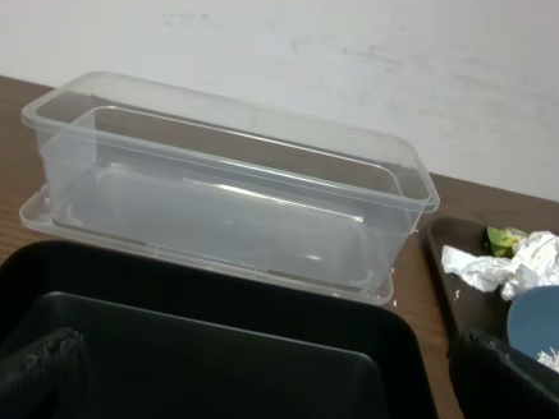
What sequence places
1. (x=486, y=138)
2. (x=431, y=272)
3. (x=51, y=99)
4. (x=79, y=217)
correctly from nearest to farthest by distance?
(x=51, y=99) < (x=79, y=217) < (x=431, y=272) < (x=486, y=138)

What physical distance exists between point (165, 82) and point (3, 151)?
0.233 metres

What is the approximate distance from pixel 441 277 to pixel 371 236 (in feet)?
0.325

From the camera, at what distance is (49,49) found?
566 mm

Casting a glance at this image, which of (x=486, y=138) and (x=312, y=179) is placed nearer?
(x=312, y=179)

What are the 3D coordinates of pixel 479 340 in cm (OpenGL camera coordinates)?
(4.1, -2.7, -8.7)

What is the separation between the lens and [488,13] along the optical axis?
1.672 ft

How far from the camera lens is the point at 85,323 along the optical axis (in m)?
0.274

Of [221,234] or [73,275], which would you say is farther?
[221,234]

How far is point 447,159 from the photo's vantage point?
615 mm

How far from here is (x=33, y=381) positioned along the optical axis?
0.249 ft

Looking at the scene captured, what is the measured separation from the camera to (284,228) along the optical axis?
0.338 m

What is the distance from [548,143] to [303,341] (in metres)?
0.501

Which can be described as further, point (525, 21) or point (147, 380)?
point (525, 21)

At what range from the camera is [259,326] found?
0.980 ft

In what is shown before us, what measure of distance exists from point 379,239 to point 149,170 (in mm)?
189

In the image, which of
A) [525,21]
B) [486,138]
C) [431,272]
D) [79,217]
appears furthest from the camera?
[486,138]

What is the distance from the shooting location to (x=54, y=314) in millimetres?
274

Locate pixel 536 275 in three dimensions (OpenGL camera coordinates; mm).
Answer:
(236, -61, -387)

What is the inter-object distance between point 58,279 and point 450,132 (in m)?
0.527

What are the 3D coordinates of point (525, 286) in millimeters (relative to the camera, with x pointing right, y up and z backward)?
(218, -69, -374)

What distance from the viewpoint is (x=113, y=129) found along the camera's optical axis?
410 mm

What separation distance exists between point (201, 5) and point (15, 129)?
27.2cm
